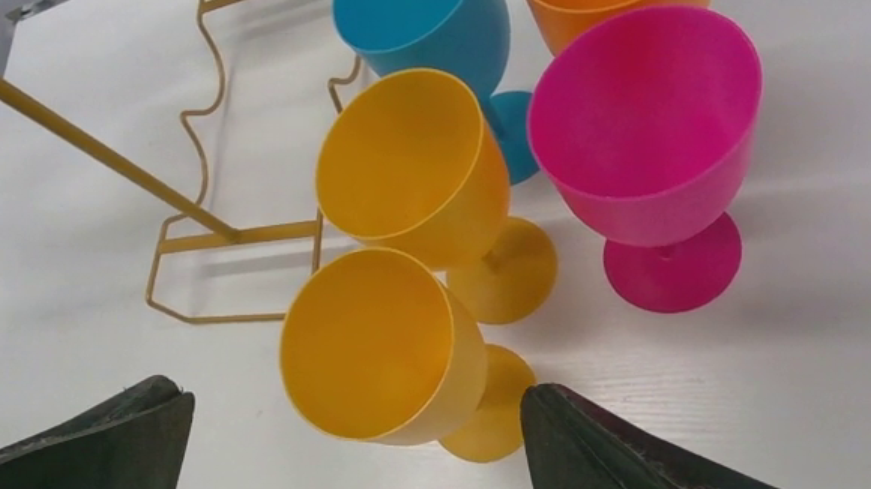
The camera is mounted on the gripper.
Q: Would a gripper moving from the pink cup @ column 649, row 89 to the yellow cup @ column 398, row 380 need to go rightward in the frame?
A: no
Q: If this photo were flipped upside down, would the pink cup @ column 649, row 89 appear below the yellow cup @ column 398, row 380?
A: yes
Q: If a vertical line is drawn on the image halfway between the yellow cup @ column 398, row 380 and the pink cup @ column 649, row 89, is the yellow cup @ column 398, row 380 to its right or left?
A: left
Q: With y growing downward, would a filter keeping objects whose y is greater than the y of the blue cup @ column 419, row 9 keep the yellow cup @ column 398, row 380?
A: yes
